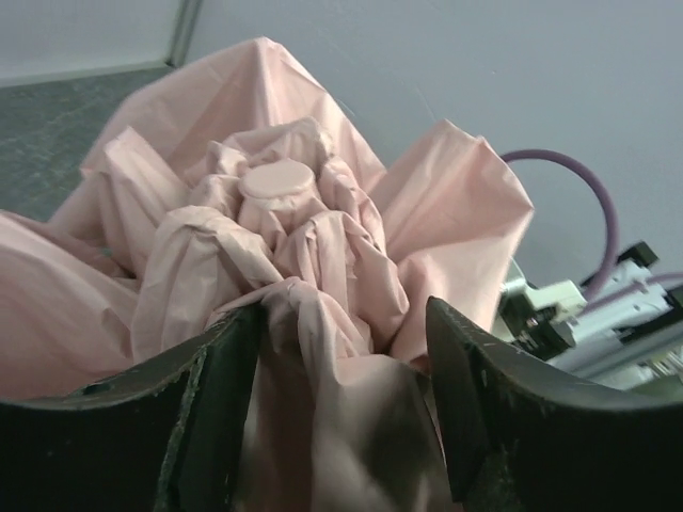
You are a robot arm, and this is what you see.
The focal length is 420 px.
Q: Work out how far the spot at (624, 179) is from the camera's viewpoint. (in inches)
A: 24.0 in
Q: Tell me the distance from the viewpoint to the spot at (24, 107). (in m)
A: 0.600 m
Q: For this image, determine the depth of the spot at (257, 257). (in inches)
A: 5.3 in
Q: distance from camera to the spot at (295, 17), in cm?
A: 72.6 cm
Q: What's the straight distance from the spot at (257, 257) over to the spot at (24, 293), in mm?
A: 107 mm
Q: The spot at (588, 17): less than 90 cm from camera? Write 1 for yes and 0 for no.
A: 1
